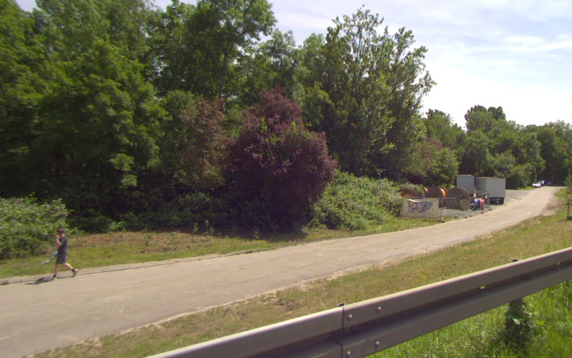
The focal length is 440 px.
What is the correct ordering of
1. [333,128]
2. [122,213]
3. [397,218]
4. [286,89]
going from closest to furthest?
[122,213] → [286,89] → [397,218] → [333,128]

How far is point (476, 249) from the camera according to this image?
2227cm

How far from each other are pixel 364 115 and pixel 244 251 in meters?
27.8

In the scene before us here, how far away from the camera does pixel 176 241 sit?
2314cm

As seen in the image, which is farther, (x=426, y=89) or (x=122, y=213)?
(x=426, y=89)

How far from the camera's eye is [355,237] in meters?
26.8

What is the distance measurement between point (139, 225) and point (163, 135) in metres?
5.71

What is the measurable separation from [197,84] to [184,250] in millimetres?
31590

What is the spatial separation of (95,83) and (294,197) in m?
12.2

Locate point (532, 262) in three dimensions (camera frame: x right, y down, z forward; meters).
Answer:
(11.38, 3.71, 19.26)

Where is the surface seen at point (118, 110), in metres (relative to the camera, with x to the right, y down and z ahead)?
(-9.04, -3.61, 25.07)

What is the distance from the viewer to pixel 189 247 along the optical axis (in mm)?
22199

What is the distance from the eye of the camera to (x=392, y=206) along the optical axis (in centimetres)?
3749

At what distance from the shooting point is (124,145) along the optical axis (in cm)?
2647

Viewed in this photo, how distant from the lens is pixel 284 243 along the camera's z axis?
24202 millimetres

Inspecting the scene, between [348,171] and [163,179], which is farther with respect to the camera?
[348,171]

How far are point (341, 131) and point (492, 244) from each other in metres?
28.8

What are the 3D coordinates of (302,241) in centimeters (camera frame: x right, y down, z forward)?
(99, 339, 2503)

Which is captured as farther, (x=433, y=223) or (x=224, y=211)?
(x=433, y=223)

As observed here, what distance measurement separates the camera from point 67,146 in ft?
86.8

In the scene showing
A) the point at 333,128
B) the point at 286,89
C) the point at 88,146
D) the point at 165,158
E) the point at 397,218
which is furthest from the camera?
the point at 333,128

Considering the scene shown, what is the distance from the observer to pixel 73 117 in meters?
24.5

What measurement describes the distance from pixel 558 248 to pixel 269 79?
74.1 ft
